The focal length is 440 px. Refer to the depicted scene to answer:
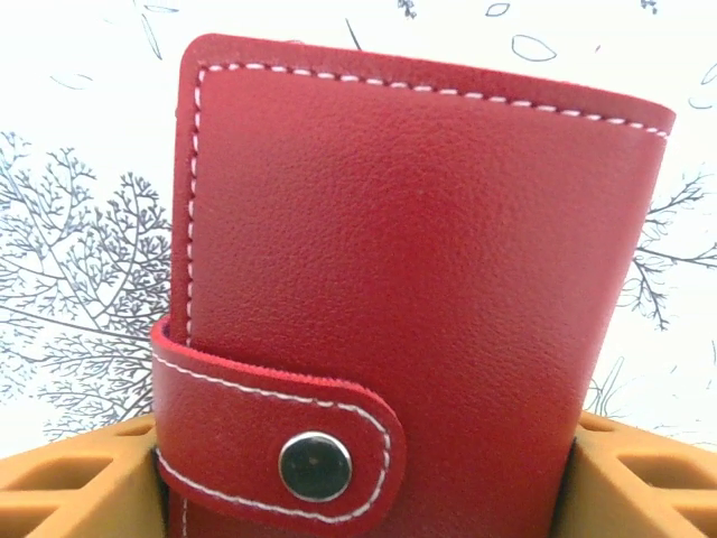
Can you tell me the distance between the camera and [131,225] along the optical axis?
0.084 metres

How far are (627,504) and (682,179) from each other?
6.3 centimetres

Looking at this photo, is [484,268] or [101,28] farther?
[101,28]

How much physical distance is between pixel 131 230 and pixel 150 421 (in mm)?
37

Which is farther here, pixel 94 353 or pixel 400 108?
pixel 94 353

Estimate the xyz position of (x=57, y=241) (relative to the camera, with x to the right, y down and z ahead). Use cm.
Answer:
(-5.8, -0.5, 8.4)

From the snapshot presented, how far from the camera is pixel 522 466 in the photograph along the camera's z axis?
0.064 m

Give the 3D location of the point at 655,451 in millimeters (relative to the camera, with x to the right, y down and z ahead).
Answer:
(48, 29, 70)

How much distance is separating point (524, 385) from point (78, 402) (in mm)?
90

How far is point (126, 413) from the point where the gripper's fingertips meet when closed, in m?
0.051

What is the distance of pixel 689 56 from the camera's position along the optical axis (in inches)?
3.14

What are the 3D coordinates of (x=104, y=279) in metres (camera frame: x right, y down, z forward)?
(-0.050, 0.002, 0.087)

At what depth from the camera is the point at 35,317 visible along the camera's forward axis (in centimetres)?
8.8

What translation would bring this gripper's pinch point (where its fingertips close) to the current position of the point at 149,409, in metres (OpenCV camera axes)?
(-0.046, -0.004, 0.001)

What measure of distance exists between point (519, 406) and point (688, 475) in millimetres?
31

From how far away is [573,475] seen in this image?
0.228 feet

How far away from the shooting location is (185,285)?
2.38 inches

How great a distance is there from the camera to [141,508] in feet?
0.221

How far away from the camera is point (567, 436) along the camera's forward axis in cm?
6.7

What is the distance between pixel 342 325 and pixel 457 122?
1.11 inches

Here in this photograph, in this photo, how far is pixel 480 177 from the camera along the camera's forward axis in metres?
0.052

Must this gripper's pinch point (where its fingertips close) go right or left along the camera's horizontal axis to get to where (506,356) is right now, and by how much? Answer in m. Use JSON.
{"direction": "right", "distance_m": 0.019}

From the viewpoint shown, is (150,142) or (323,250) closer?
(323,250)

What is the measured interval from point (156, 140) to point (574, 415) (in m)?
0.084
